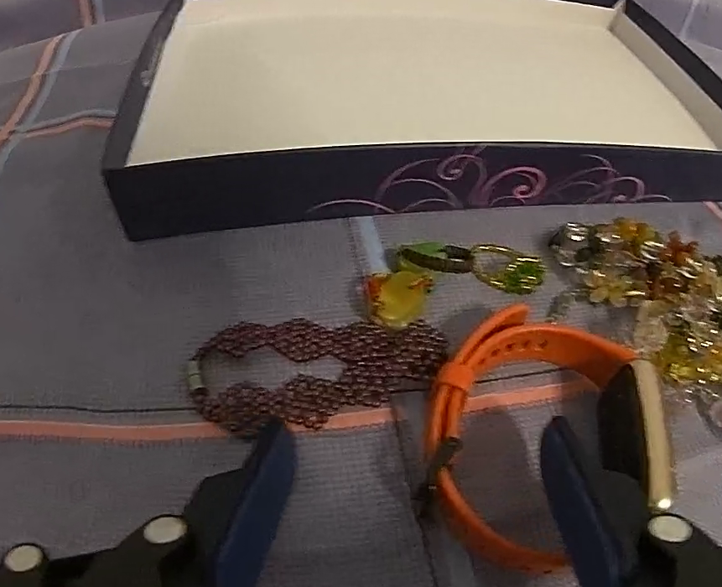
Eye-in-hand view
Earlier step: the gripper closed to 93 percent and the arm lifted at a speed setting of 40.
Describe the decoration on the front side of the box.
It has pink and purple curling swirls on a dark background.
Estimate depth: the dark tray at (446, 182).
16.9cm
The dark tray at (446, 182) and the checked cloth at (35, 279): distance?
14.8cm
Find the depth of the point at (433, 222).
17.8cm
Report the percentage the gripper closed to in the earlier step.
The gripper closed to 93 percent.
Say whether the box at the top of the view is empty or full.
Empty
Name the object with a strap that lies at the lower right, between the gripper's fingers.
It is a smartwatch or fitness band with an orange strap.
